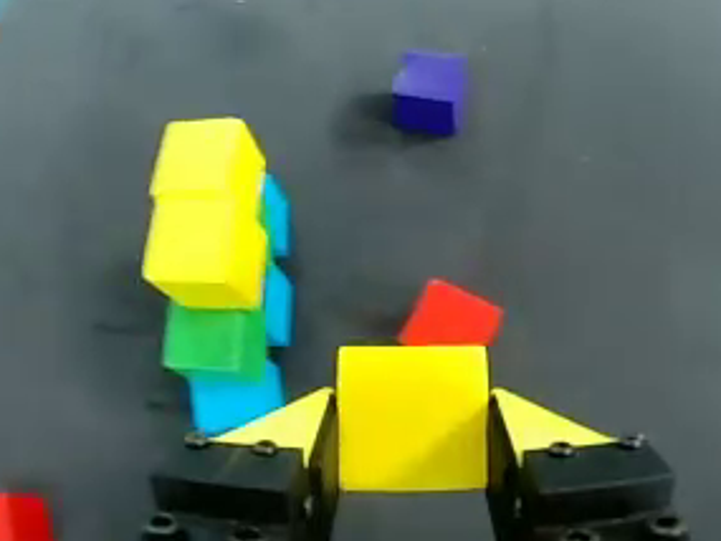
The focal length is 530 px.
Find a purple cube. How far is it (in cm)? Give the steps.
Location: (428, 84)
Opposite edges: (430, 51), (430, 132)
Size in pixels = 132 - 51 = 81 px
Actual size ≈ 4.2 cm
Distance = focal length · actual size / size in pixels = 530 · 4.2 / 81 = 27.5 cm
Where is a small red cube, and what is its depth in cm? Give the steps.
Location: (451, 317)
Opposite edges: (416, 307), (488, 343)
Size in pixels = √((488 - 416)² + (343 - 307)²) = 80 px
Actual size ≈ 3.2 cm
Distance = focal length · actual size / size in pixels = 530 · 3.2 / 80 = 21.2 cm
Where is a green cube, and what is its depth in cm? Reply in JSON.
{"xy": [203, 342], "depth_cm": 17.3}
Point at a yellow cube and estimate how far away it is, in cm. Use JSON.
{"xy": [413, 400], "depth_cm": 10.3}
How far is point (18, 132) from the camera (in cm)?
30.7
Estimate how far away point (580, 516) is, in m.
0.066
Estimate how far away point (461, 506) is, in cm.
19.3
